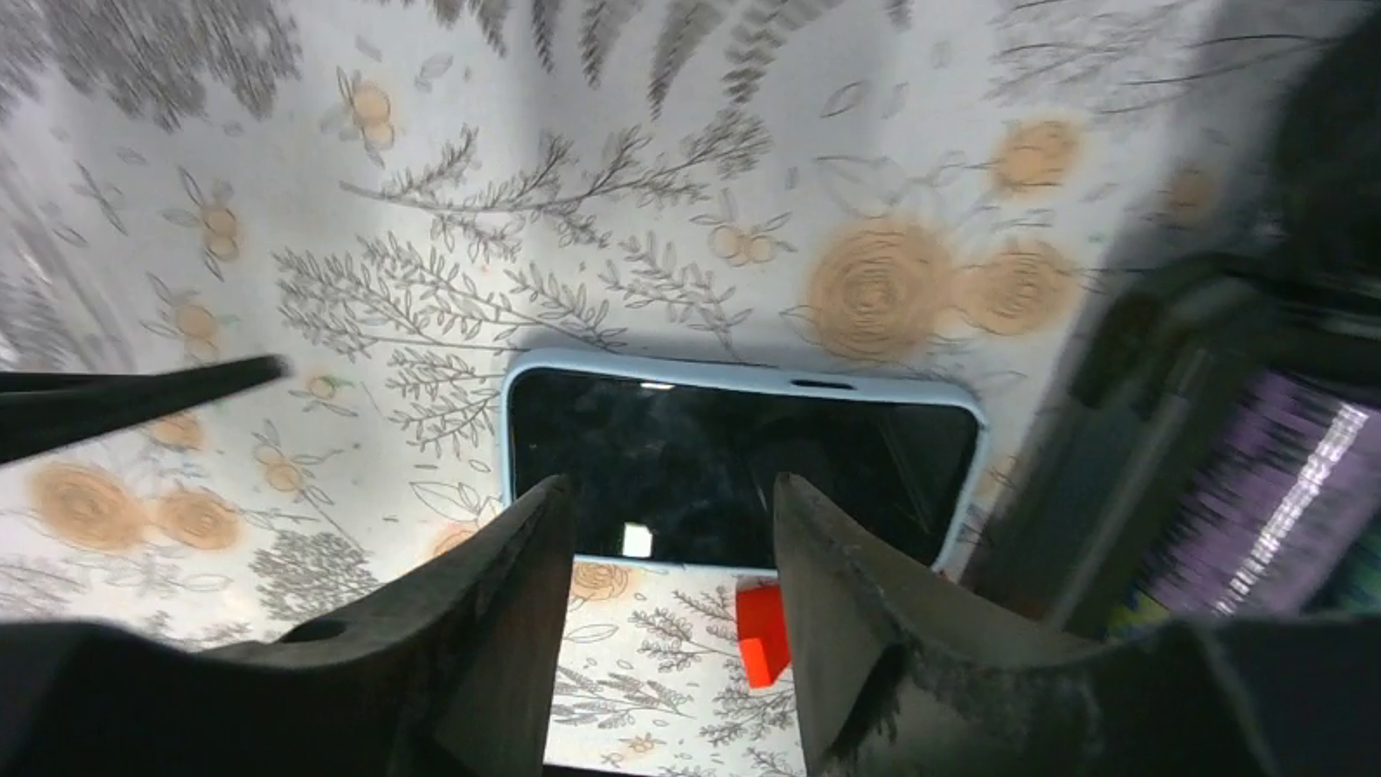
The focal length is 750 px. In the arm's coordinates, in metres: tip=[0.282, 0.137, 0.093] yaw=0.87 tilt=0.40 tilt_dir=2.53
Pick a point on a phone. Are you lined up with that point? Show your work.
Phone: pixel (672, 436)
Spot straight below the gripper: (686, 321)
Offset right in the image: about -0.004 m
Offset up in the image: about -0.034 m
Image right, in the arm's axes = (cos(yaw), sin(yaw)) = (cos(0.87), sin(0.87)) = (0.645, 0.764)
Image up, in the arm's axes = (-sin(yaw), cos(yaw)) = (-0.764, 0.645)
Move = offset right * image right + offset up * image up = -0.004 * (0.645, 0.764) + (-0.034) * (-0.764, 0.645) = (0.023, -0.025) m
New position = tip + move = (0.282, 0.137) + (0.023, -0.025) = (0.305, 0.112) m
Length of the move = sqrt(0.023^2 + (-0.025)^2) = 0.034 m
Lined up (within 0.02 m)? 0.034 >= 0.02, so no
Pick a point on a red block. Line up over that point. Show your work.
Red block: pixel (759, 604)
Spot straight below the gripper: (686, 321)
Offset right in the image: about 0.026 m
Offset up in the image: about -0.107 m
Image right, in the arm's axes = (cos(yaw), sin(yaw)) = (cos(0.87), sin(0.87)) = (0.645, 0.764)
Image up, in the arm's axes = (-sin(yaw), cos(yaw)) = (-0.764, 0.645)
Move = offset right * image right + offset up * image up = 0.026 * (0.645, 0.764) + (-0.107) * (-0.764, 0.645) = (0.099, -0.049) m
New position = tip + move = (0.282, 0.137) + (0.099, -0.049) = (0.381, 0.088) m
Length of the move = sqrt(0.099^2 + (-0.049)^2) = 0.110 m
Lined up before the move (within 0.02 m)? 0.110 >= 0.02, so no
